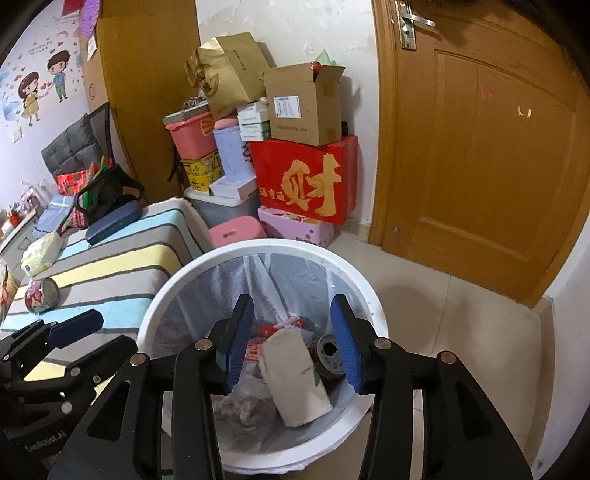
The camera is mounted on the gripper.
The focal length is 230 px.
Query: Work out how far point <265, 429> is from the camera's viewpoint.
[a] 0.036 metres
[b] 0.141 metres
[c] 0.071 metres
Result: [b] 0.141 metres
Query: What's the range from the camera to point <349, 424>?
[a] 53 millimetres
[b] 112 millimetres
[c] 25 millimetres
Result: [b] 112 millimetres
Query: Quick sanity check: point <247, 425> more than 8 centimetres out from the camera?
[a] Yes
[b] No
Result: [a] Yes
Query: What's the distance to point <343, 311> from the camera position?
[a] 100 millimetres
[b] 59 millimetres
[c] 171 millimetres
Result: [a] 100 millimetres
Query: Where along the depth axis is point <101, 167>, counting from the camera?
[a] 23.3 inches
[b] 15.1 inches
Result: [a] 23.3 inches
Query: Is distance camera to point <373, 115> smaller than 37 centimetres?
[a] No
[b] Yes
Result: [a] No
